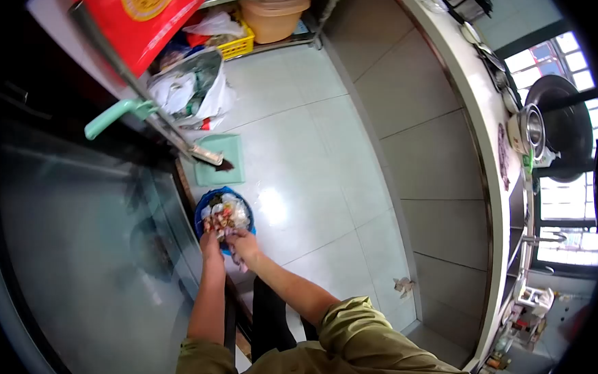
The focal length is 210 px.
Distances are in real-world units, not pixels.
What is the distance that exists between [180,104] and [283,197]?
27.63 inches

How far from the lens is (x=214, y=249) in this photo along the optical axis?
0.434 m

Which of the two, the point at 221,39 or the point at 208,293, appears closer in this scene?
the point at 208,293

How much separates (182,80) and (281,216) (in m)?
0.855

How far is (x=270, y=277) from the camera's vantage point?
1.252 feet

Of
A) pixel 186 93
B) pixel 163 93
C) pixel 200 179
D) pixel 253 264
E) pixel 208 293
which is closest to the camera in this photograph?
pixel 208 293

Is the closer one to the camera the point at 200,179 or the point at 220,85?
the point at 220,85

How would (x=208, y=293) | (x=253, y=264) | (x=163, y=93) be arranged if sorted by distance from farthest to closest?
(x=163, y=93), (x=253, y=264), (x=208, y=293)

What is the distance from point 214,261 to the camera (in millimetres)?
413

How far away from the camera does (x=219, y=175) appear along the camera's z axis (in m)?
1.015

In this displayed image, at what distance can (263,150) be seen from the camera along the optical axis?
1077 millimetres

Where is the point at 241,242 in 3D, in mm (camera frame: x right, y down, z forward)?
(-126, 122, 441)

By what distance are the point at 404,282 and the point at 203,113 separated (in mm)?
1627

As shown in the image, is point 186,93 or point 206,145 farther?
point 206,145

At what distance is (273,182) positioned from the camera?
43.34 inches

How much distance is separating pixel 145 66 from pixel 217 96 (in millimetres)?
463

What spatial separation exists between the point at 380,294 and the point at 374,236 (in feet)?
1.563

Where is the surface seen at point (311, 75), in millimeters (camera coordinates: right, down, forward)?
(80, -669, 1133)

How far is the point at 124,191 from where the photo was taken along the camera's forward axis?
2.193 ft

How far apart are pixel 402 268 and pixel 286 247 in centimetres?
86.2

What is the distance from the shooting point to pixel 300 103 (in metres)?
1.106

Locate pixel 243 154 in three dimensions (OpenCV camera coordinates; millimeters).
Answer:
(-286, -166, 1053)

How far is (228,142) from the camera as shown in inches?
40.16
